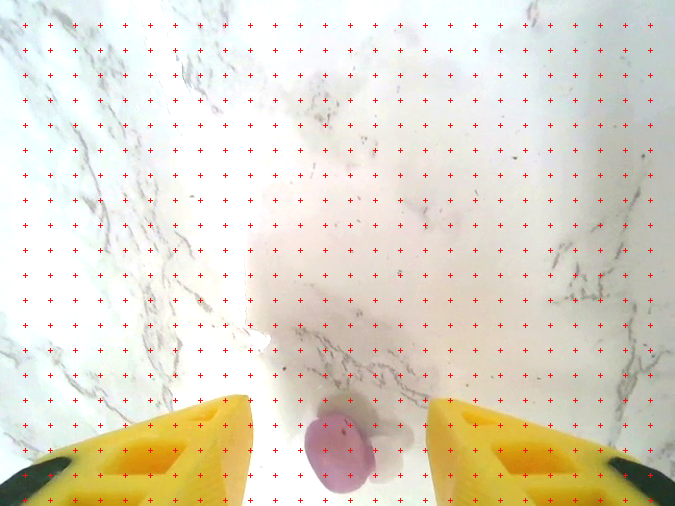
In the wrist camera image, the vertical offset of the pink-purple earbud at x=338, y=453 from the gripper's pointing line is 22 mm down.
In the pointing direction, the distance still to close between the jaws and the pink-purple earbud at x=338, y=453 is 7 mm.
